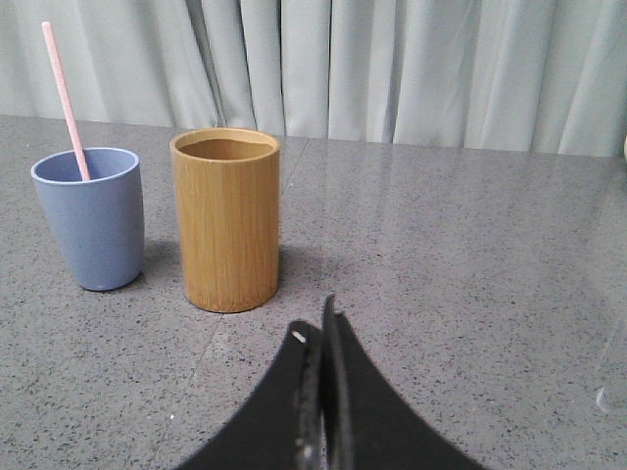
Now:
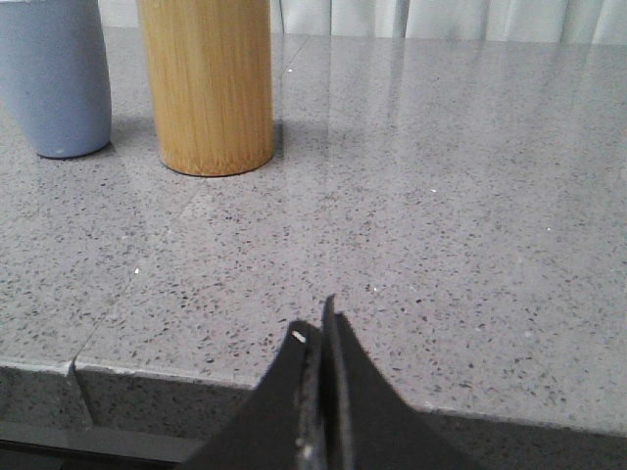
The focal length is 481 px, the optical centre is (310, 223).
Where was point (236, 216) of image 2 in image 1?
[248, 358]
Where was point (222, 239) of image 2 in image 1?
[238, 383]
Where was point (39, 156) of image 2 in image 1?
[82, 288]
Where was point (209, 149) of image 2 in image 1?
[226, 293]
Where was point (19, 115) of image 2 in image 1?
[70, 259]
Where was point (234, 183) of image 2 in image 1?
[246, 320]
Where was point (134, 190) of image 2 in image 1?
[164, 328]
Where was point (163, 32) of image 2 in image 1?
[195, 211]
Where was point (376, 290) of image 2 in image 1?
hidden
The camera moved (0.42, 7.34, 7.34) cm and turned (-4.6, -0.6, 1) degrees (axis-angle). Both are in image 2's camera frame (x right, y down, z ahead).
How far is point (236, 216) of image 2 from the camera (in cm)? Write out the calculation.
Same point in image 1: (248, 358)
Lens distortion: small
With the camera's turn undone = (248, 358) rotated by (4.6, 0.6, -1) degrees = (256, 318)
Shift in y = 318 − 216 = 102 px
Pixels from centre = 318 − 223 = 95 px
Depth = (focal length × move down − pixels from centre × move ahead) ÷ shift = (481 × 7.34 − 95 × 7.34) ÷ 102 = (3530.54 − 697.3) ÷ 102 = 2833.24 ÷ 102 = 27.8 cm
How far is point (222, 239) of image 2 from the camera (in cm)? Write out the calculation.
Same point in image 1: (238, 383)
Lens distortion: small
With the camera's turn undone = (238, 383) rotated by (4.6, 0.6, -1) degrees = (247, 342)
Shift in y = 342 − 239 = 103 px
Pixels from centre = 342 − 223 = 119 px
Depth = (focal length × move down − pixels from centre × move ahead) ÷ shift = (481 × 7.34 − 119 × 7.34) ÷ 103 = (3530.54 − 873.46) ÷ 103 = 2657.08 ÷ 103 = 25.8 cm
